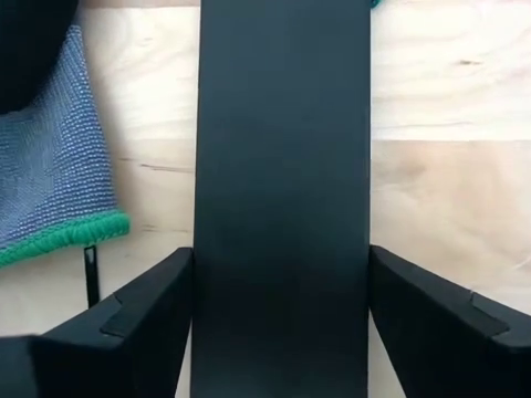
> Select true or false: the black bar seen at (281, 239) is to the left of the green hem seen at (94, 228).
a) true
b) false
b
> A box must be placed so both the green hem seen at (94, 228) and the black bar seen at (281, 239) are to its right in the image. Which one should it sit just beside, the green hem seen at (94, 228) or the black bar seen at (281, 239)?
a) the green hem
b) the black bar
a
